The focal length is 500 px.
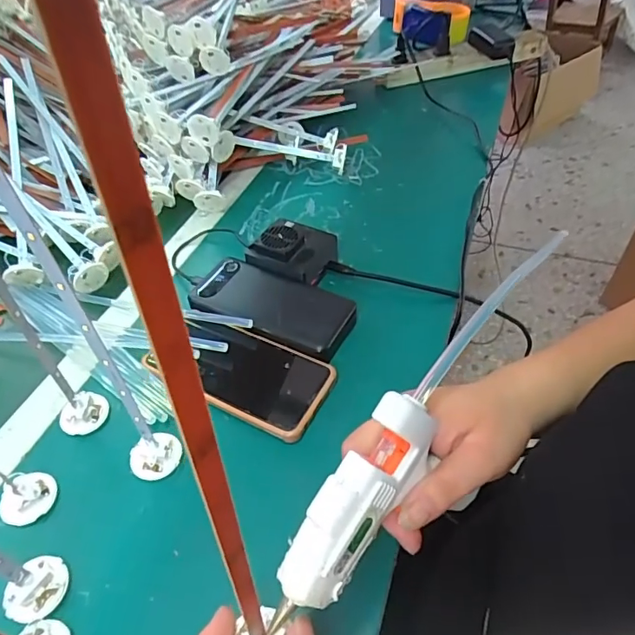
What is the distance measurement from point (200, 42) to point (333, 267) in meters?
0.325

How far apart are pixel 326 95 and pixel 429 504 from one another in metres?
0.626

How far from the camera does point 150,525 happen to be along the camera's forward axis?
0.362 meters

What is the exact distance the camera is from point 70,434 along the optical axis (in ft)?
1.340

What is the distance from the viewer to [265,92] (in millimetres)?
707

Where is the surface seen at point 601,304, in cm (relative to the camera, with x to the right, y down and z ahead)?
(82.6, -3.7, 144.8)

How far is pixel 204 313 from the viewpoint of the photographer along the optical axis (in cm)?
46.8

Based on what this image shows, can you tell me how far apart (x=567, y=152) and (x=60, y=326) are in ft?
6.668

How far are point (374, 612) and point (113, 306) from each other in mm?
366

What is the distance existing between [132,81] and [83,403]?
15.98 inches

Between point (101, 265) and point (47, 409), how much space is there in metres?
0.167

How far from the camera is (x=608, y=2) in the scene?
6.974 feet

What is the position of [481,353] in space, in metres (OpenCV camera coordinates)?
(0.441, 0.097, 1.338)

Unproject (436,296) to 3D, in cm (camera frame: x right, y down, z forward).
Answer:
(12.2, -2.2, 51.1)

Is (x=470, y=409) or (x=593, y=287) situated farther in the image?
(x=593, y=287)

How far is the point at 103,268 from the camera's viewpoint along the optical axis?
52.8 cm

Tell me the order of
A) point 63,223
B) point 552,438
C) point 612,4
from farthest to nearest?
point 612,4 > point 63,223 > point 552,438

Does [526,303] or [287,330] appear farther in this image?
[526,303]

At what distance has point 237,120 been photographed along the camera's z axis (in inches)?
26.60

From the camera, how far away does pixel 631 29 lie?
220.9cm

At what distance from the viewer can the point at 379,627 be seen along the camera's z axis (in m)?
0.309

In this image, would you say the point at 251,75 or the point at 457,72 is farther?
the point at 457,72

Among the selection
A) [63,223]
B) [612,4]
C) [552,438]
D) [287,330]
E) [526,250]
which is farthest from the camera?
[612,4]
